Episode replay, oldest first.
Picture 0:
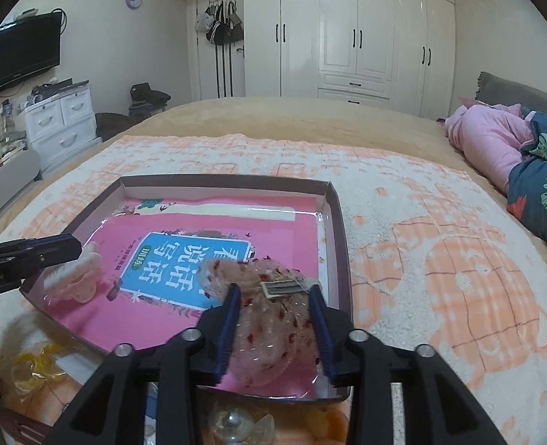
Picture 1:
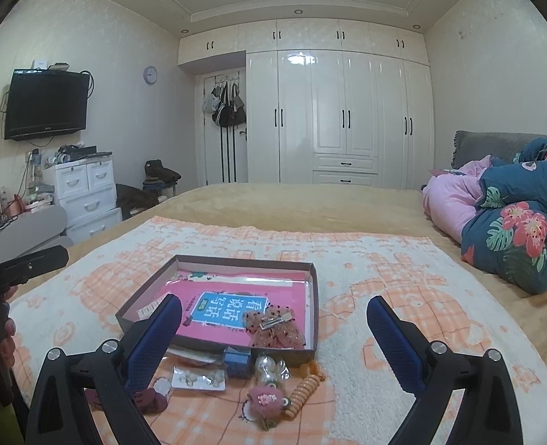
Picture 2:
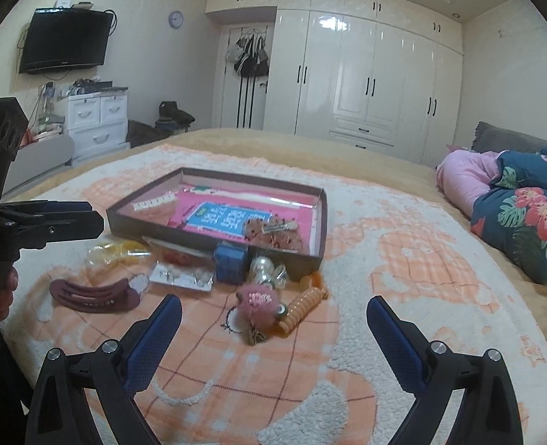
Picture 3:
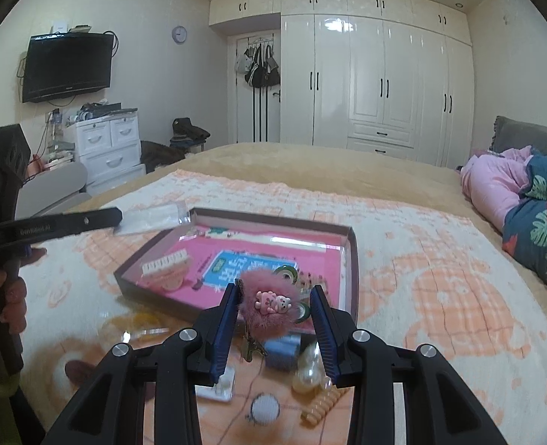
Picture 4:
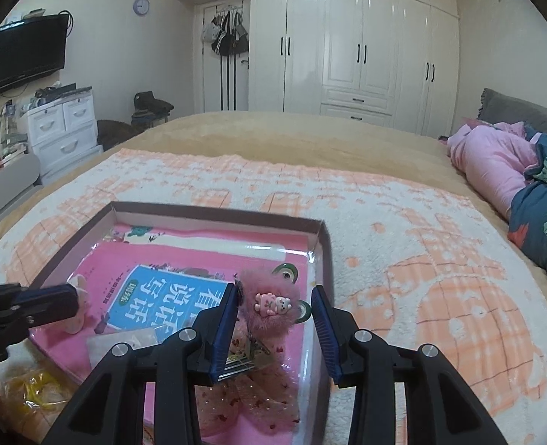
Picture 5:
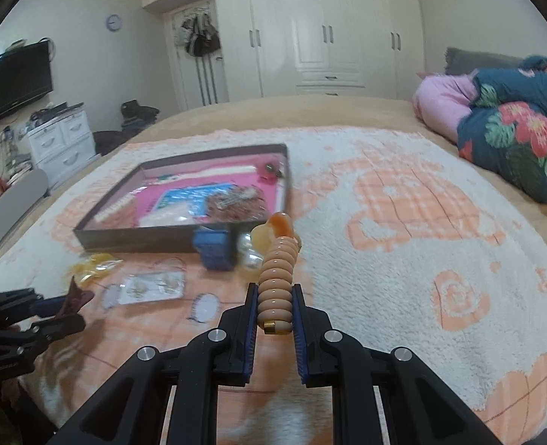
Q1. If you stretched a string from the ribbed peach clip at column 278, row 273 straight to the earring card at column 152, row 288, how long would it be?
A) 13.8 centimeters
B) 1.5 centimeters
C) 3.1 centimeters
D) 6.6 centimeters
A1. A)

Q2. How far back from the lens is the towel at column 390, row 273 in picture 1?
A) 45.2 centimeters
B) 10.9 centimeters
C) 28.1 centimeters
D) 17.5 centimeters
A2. A)

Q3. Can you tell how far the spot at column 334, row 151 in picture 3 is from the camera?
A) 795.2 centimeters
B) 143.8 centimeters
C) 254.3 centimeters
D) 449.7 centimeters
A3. B)

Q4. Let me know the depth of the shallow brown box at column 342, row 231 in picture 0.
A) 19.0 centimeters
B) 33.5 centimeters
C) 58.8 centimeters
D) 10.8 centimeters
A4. A)

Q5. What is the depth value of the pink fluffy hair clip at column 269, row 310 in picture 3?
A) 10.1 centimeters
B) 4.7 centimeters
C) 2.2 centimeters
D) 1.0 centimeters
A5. A)

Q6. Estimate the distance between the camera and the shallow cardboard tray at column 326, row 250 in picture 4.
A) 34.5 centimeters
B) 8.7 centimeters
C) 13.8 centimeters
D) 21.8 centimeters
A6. D)

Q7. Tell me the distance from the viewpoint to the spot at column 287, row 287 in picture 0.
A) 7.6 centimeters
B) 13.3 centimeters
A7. B)

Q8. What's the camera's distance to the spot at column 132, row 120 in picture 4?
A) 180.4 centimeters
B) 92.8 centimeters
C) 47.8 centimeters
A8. A)

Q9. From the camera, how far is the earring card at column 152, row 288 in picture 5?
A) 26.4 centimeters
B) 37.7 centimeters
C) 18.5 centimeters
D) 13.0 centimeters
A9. C)

